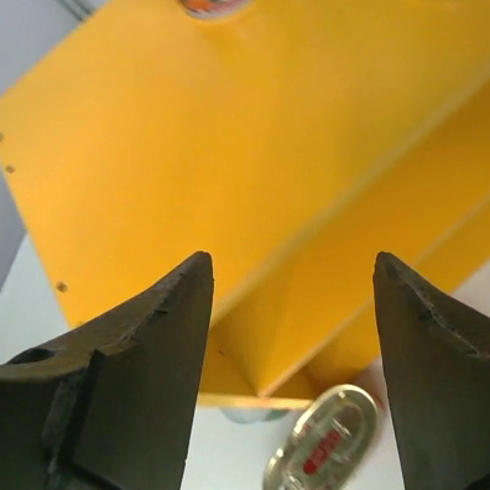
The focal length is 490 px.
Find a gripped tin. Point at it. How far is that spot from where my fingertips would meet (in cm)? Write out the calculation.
Where the fingertips would meet: pixel (291, 261), depth ≈ 14.9 cm
Gripped tin: pixel (330, 441), depth ≈ 47.2 cm
Ahead = object depth - fingertip depth = 47.2 - 14.9 = 32.3 cm
Right of the fingertips ≈ 3.5 cm
Down from the fingertips ≈ 21.4 cm
Distance = √(ahead² + right² + down²) = √(32.3² + 3.5² + 21.4²) = 38.9 cm
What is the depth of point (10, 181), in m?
0.30
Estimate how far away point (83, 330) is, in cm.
8.7
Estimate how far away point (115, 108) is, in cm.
29.5
